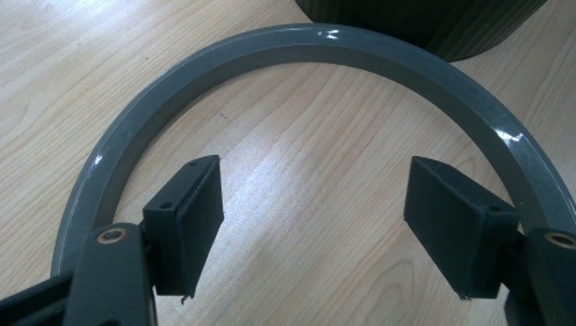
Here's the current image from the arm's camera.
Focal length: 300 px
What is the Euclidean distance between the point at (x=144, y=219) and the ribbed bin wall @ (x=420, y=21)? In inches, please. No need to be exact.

~7 inches

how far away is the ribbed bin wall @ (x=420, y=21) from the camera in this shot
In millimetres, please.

~172 millimetres

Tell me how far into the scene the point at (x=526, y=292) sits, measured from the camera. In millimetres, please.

~62 millimetres

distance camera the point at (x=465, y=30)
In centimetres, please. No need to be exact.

~18 centimetres

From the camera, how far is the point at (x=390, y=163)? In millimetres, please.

~177 millimetres

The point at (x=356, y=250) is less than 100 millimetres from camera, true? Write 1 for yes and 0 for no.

0

